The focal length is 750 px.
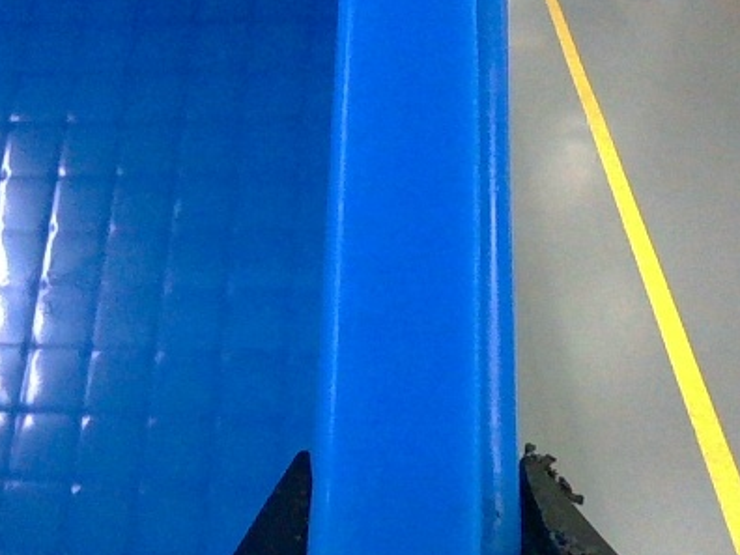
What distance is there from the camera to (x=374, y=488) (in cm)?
7.0

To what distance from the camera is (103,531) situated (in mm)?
220

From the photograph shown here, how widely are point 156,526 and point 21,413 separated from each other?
0.056m

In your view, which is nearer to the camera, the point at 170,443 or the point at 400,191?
the point at 400,191

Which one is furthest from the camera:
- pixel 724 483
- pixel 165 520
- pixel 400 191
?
pixel 724 483

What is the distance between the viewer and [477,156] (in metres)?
0.081

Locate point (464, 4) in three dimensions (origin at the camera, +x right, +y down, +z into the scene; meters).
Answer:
(0.011, -0.032, 0.088)

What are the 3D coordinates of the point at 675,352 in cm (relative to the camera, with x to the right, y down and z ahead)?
(66.6, 16.4, 166.3)

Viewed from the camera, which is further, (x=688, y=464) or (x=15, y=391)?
(x=688, y=464)

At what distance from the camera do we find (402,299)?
0.076 meters

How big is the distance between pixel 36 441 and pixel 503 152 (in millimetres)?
194

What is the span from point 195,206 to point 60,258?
1.91 inches

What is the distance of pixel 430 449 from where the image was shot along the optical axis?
0.071m

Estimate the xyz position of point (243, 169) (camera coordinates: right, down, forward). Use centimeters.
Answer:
(-4.3, -3.7, 25.6)

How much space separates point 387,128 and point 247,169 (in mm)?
180

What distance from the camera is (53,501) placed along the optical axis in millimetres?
220

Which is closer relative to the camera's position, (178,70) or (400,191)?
(400,191)

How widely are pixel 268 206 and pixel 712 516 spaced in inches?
53.11

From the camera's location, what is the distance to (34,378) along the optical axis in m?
0.234

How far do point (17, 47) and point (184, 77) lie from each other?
67 millimetres

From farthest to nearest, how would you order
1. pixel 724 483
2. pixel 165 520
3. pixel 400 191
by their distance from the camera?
pixel 724 483 → pixel 165 520 → pixel 400 191

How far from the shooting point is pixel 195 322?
9.50 inches

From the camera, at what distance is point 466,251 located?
0.254 ft
